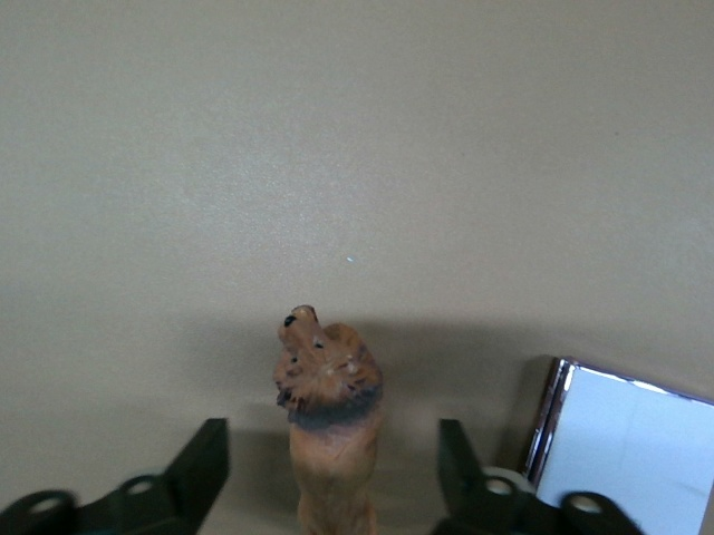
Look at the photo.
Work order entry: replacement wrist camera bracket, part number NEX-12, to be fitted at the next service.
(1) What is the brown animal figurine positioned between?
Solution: The figurine is between my gripper's jaws.
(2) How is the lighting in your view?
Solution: Rather dim, with soft shadows.
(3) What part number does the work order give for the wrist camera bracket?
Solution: The part number is NEX-12.
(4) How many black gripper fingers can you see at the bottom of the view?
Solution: I can see two black gripper fingers.
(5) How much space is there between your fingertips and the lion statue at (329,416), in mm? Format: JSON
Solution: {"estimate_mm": 45}
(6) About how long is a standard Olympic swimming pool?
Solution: 50 metres.
